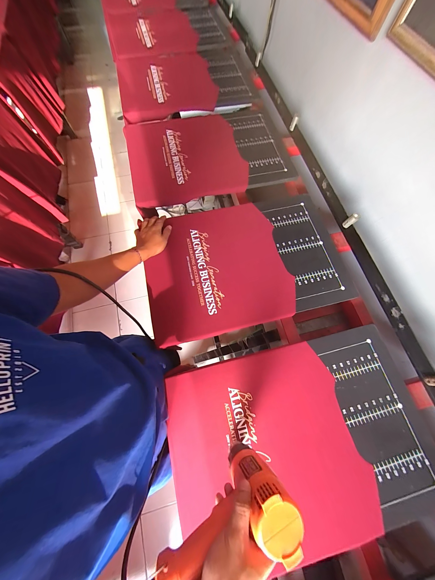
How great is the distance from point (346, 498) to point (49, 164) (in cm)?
191.4

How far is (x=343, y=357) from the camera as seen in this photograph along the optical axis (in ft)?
1.721

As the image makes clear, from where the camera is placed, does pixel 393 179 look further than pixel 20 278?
Yes

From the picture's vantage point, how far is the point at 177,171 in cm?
72.9

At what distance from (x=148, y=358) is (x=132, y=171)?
3.185 ft

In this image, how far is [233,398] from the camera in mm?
481

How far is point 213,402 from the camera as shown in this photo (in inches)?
18.97

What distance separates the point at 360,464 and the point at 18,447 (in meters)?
0.621

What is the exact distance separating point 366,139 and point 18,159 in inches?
61.61

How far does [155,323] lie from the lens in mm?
537

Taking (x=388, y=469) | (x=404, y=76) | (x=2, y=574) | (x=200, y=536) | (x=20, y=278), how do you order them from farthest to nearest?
1. (x=404, y=76)
2. (x=388, y=469)
3. (x=20, y=278)
4. (x=200, y=536)
5. (x=2, y=574)

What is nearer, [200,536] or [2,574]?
[2,574]

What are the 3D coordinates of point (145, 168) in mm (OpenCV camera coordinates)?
(-372, -633, 1028)

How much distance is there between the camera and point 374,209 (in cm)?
68.5

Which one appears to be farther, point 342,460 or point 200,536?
point 342,460

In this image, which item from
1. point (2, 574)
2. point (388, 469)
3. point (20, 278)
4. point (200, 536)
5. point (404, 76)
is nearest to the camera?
point (2, 574)

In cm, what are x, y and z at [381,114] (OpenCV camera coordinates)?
(49.2, -52.6, 59.4)

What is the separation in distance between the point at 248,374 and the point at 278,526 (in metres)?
0.268

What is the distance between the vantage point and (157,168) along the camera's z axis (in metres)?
1.043

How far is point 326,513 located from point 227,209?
31.87 inches

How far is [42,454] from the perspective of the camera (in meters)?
0.196

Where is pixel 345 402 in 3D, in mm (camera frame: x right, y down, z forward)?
(315, 277, 488)

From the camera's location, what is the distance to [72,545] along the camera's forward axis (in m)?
0.201
